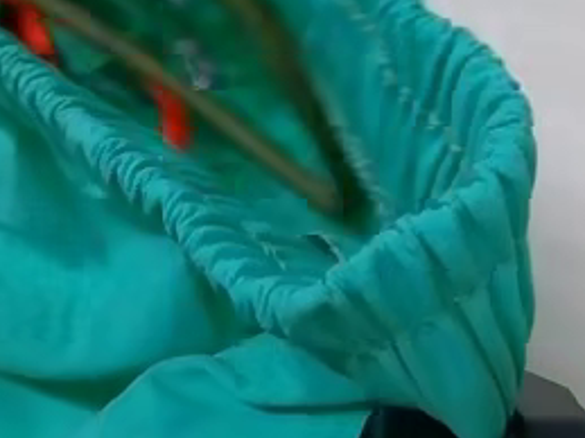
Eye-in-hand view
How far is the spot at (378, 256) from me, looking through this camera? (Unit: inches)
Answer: Around 2.6 inches
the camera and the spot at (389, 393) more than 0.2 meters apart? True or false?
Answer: False
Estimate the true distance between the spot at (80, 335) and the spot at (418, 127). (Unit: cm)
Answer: Around 6.2 centimeters
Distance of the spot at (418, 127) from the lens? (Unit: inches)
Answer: Around 3.3 inches
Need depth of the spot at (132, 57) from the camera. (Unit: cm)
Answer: Around 13.5 centimeters
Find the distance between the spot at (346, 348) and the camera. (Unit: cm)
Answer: Around 7.3 centimeters
